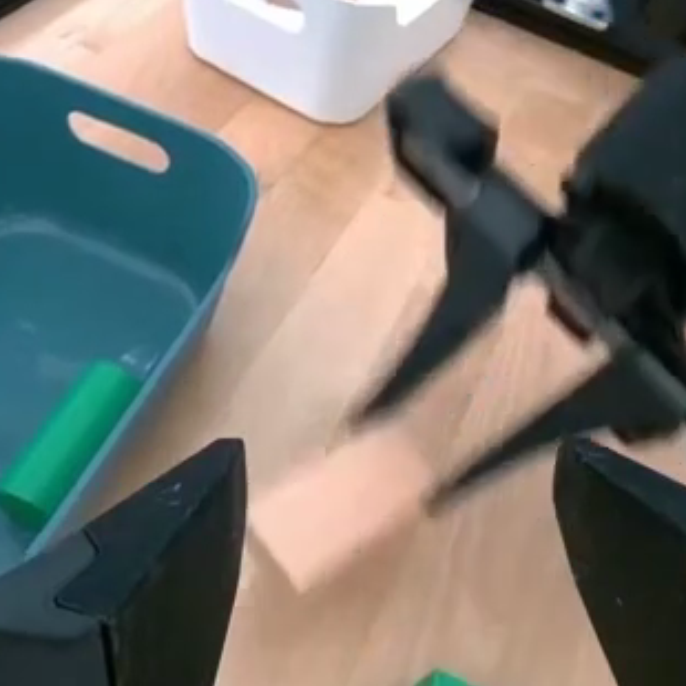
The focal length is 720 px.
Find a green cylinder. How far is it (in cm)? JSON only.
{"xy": [71, 439], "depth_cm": 24.9}
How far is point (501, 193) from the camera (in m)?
0.219
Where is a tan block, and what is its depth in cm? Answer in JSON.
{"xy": [337, 514], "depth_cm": 20.8}
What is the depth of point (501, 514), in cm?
29.4
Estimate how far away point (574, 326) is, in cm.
24.0
